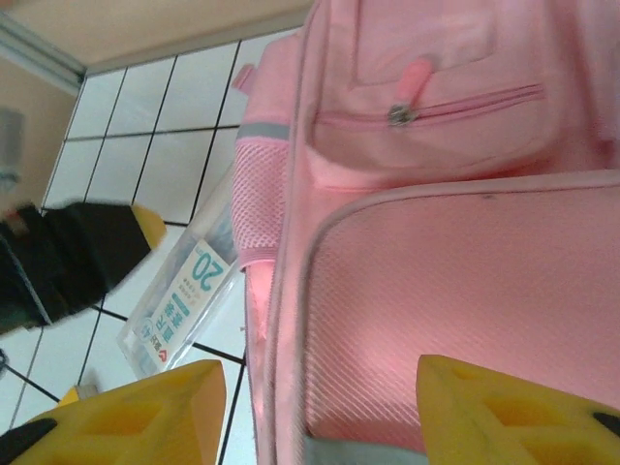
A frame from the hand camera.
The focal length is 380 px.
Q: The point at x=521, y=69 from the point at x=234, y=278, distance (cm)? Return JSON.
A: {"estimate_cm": 23.5}
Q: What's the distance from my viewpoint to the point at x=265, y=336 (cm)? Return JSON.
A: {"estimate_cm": 20.1}
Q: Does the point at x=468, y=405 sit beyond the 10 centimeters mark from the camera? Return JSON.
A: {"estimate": false}
